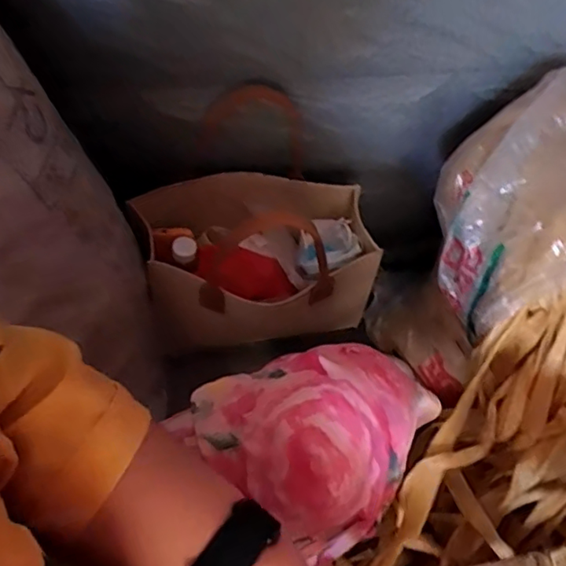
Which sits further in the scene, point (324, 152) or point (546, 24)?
point (324, 152)

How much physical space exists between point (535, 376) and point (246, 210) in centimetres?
45.1

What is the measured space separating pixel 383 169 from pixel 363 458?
55.4cm

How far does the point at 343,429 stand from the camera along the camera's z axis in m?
0.387

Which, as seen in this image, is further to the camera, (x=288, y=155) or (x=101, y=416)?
(x=288, y=155)

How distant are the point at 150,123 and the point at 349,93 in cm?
25.4

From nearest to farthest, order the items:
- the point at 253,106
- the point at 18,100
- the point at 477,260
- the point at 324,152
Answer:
the point at 18,100, the point at 477,260, the point at 253,106, the point at 324,152

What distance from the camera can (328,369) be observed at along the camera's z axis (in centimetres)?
40.8

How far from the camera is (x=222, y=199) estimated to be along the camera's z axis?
0.832 meters

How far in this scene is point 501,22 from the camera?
660 mm

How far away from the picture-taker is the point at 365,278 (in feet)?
2.577

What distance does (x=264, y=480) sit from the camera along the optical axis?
38.3 cm

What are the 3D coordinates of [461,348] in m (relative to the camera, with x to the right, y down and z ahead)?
(0.239, 0.088, 0.774)

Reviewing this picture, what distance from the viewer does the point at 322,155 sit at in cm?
82.3

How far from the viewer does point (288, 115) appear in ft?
2.466

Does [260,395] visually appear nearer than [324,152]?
Yes

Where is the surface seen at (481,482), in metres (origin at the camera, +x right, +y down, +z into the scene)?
(0.253, 0.254, 0.738)

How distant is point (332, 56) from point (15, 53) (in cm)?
34.0

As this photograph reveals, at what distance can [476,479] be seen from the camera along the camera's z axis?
0.740 m

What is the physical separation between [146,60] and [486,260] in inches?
17.22

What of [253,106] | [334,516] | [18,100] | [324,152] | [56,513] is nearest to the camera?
[56,513]

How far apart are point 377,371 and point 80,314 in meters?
0.339

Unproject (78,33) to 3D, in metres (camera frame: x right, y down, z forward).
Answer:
(-0.215, -0.262, 0.610)
